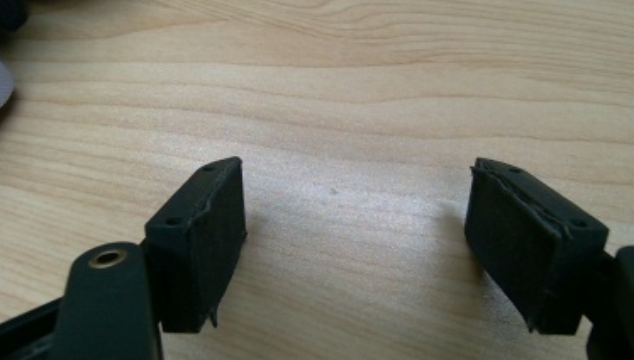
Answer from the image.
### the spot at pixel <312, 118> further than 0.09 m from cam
yes

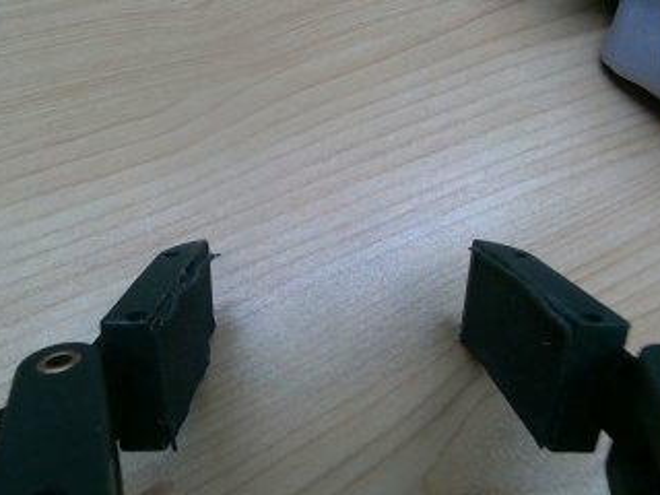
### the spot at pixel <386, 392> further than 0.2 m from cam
no

